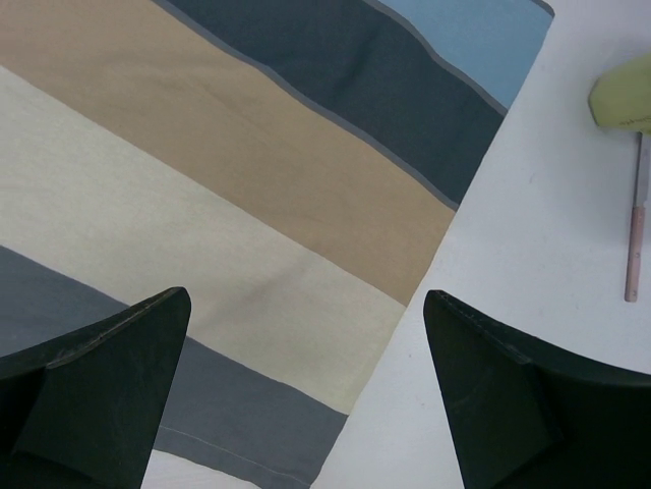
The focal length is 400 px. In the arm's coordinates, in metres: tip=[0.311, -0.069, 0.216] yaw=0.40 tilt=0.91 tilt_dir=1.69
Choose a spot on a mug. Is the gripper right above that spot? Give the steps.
Mug: pixel (623, 93)
Spot straight below the gripper: (240, 266)
Error right in the picture ~ 0.372 m
Error up in the picture ~ 0.169 m
Picture right, in the arm's axes = (cos(yaw), sin(yaw)) = (cos(0.40), sin(0.40)) = (0.921, 0.389)
Picture up, in the arm's axes = (-sin(yaw), cos(yaw)) = (-0.389, 0.921)
Move = error right * picture right + error up * picture up = 0.372 * (0.921, 0.389) + 0.169 * (-0.389, 0.921) = (0.277, 0.300) m
Goal = tip + move = (0.311, -0.069) + (0.277, 0.300) = (0.588, 0.231) m
Length of the move = sqrt(0.277**2 + 0.300**2) = 0.408 m
Lined up (within 0.02 m)? 0.408 >= 0.02, so no
